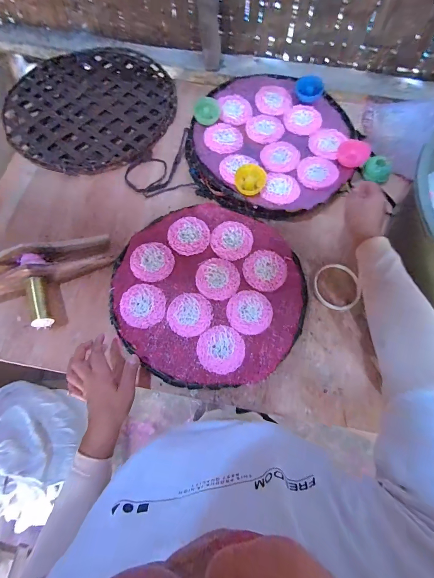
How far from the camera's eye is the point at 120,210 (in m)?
0.599

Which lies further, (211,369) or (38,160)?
(38,160)

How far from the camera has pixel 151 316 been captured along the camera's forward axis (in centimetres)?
50.6

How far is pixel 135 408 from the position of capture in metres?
1.303

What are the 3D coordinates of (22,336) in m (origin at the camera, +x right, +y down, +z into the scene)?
(-0.352, 0.086, 0.507)

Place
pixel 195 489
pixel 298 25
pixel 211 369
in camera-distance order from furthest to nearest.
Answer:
pixel 298 25 → pixel 211 369 → pixel 195 489

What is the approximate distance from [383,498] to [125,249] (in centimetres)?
51.1

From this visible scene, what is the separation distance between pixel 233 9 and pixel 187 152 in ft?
1.442

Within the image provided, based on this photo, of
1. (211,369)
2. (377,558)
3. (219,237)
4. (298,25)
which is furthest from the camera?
(298,25)

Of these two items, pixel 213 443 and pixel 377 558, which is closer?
pixel 377 558

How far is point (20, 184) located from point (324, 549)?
773 mm

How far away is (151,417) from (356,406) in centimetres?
107.3

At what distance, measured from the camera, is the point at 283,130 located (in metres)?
0.624

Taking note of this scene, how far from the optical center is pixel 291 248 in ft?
1.823

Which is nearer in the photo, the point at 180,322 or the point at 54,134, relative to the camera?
the point at 180,322

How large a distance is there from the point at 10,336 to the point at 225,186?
48.6cm

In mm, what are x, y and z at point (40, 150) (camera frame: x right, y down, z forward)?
(-399, -312, 638)

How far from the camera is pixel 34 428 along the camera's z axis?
0.985m

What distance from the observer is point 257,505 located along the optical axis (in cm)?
24.0

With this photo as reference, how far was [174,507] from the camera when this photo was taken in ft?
0.869

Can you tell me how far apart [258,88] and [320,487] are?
0.767 meters

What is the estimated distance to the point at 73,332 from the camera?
1.676ft

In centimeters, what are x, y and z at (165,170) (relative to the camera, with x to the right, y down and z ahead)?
(-11.6, -26.6, 63.7)
